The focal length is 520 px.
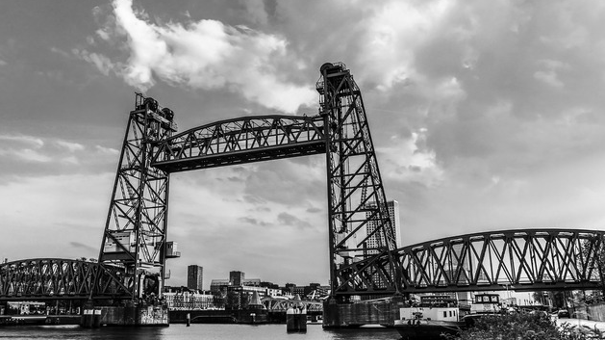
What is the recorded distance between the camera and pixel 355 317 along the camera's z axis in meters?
75.7

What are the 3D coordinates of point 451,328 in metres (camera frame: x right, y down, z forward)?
(14.75, 15.78, 52.39)

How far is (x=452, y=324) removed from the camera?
2148 inches

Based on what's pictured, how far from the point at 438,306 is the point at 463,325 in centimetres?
536

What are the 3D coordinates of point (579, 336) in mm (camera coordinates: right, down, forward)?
(5486, 3308, 10620)

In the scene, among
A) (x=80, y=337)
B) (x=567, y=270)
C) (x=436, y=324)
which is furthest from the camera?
(x=567, y=270)

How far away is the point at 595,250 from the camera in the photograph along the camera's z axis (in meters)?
75.3

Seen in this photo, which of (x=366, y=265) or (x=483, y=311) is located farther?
(x=366, y=265)

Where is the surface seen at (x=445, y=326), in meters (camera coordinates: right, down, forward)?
(13.92, 15.31, 51.41)

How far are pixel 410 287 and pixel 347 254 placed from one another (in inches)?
417

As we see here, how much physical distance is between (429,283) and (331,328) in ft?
53.5

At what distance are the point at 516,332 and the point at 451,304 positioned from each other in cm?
6284

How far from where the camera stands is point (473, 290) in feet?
259

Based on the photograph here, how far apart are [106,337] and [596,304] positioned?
61032 millimetres

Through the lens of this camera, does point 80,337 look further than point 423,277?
No

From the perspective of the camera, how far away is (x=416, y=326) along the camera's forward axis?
54.1 meters

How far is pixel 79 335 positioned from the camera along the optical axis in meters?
69.2

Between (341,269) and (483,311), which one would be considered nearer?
(483,311)

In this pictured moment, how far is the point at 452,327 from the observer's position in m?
52.5

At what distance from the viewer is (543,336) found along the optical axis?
10.0m

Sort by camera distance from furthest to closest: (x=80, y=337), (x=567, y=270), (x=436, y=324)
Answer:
(x=567, y=270)
(x=80, y=337)
(x=436, y=324)

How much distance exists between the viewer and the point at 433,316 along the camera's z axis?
56769 millimetres

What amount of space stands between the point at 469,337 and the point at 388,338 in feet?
155
